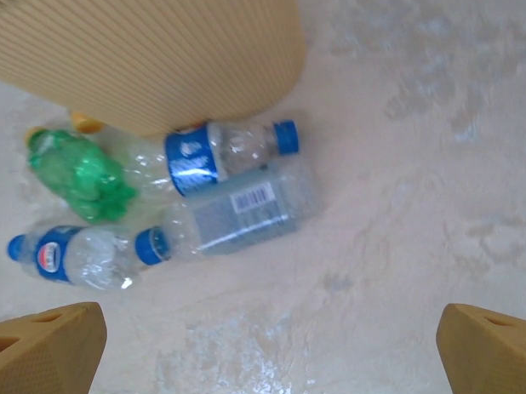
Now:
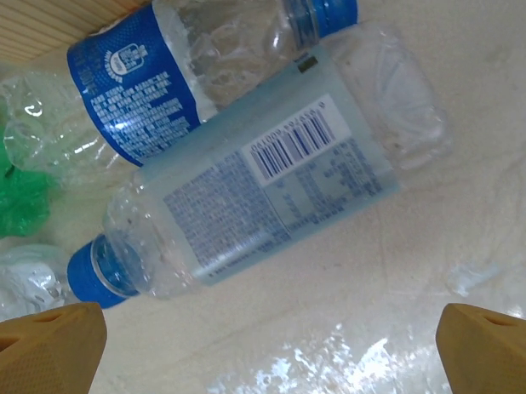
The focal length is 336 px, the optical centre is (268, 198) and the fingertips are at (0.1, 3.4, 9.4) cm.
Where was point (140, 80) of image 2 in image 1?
[194, 157]
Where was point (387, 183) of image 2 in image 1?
[286, 222]
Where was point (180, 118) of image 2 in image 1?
[208, 177]
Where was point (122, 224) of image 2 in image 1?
[171, 220]
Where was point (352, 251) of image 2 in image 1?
[281, 261]
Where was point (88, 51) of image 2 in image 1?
[174, 140]
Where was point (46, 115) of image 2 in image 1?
[146, 163]
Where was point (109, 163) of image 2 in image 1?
[169, 191]
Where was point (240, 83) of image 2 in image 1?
[239, 166]
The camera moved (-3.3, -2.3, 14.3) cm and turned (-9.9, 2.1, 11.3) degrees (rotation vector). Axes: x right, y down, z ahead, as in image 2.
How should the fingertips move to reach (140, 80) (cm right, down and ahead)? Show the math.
Match in image 1: (194, 157)
Lens distortion: small
With the camera's turn undone = (194, 157) rotated by (9.9, -2.1, -11.3) degrees = (166, 113)
Shift in y = 113 − 80 = 33 px
Pixels from centre = 113 − 198 = -85 px
Depth = (focal length × move down − pixels from centre × move ahead) / shift = (336 × (-2.3) − (-85) × 14.3) / 33 = (-772.8 − (-1215.5)) / 33 = 442.7 / 33 = 13.4 cm
Right of the camera = (x − centre x) × depth / focal length = (140 − 268) × 13.4 / 336 = -5.1 cm
Down from the camera = (y − centre y) × depth / focal length = (80 − 198) × 13.4 / 336 = -4.7 cm
From the fingertips = (right, down, depth) − fingertips = (-5.1, -4.7, 13.4) − (0.1, 3.4, 9.4) = (-5.2, -8.1, 4.0) cm
Between the fingers? no
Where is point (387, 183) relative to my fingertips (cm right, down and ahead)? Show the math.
Match in image 1: (286, 222)
Lens distortion: small
With the camera's turn undone = (286, 222) rotated by (9.9, -2.1, -11.3) degrees = (272, 161)
Shift in x = 272 − 387 = -115 px
Pixels from centre = 272 − 268 = 4 px
Depth = (focal length × move right − pixels from centre × move ahead) / shift = (336 × (-3.3) − 4 × 14.3) / (-115) = (-1108.8 − 57.2) / (-115) = -1166 / (-115) = 10.1 cm
Right of the camera = (x − centre x) × depth / focal length = (387 − 268) × 10.1 / 336 = 3.6 cm
Down from the camera = (y − centre y) × depth / focal length = (183 − 198) × 10.1 / 336 = -0.5 cm
From the fingertips = (right, down, depth) − fingertips = (3.6, -0.5, 10.1) − (0.1, 3.4, 9.4) = (3.5, -3.9, 0.7) cm
Between the fingers? no
